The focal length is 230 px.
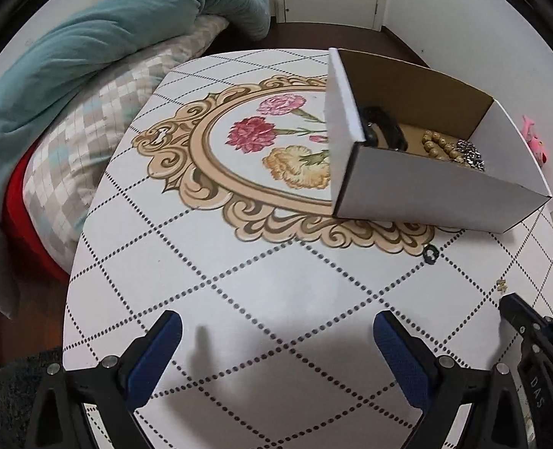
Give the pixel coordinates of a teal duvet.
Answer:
[83,49]

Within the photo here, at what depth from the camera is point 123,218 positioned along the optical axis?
168 mm

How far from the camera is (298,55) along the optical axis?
0.269 m

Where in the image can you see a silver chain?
[469,156]

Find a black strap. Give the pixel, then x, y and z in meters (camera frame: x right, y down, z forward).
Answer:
[384,128], at (0.096, -0.088, 0.182)

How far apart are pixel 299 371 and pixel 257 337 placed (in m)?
0.032

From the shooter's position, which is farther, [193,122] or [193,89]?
[193,89]

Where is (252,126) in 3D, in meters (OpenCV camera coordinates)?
(-0.022, -0.090, 0.200)

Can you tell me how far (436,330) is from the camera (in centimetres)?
11.7

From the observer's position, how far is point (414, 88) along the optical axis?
156 millimetres

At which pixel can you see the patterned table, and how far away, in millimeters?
[274, 274], 142 millimeters

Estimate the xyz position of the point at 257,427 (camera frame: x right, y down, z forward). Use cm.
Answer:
(-1.2, 12.0, 10.0)

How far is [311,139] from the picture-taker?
7.45 inches

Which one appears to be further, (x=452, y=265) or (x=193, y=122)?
(x=193, y=122)

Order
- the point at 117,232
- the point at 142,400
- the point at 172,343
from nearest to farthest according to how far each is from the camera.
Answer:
the point at 142,400
the point at 172,343
the point at 117,232

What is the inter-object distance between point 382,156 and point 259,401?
0.147 m

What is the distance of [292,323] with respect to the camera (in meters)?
0.128

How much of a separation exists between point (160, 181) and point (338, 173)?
144 mm

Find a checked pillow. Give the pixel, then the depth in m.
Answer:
[96, 130], 0.217 m

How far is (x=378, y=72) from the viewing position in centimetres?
15.2

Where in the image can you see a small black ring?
(430,253)

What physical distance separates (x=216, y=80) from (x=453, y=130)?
0.927 feet

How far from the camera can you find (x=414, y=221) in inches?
5.83
